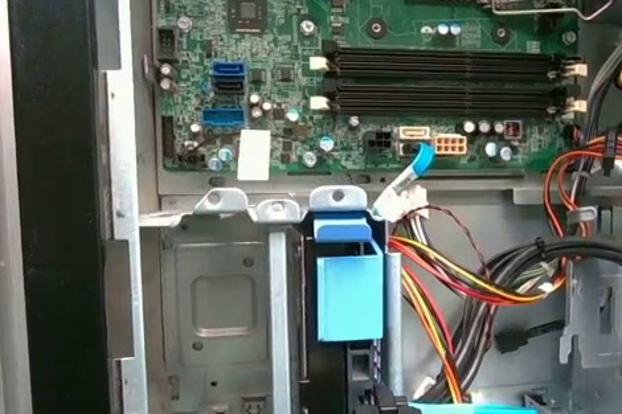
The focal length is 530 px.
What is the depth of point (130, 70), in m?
0.137
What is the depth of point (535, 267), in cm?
28.7
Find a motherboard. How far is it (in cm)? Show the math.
Pixel: (328, 32)
Edge pixels: (155, 41), (576, 41)
Apparent span = 576 − 155 = 421 px
True span ≈ 24.1 cm
Distance = focal length × true span ÷ apparent span = 530 × 24.1 ÷ 421 = 30.3 cm
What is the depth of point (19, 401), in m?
0.295
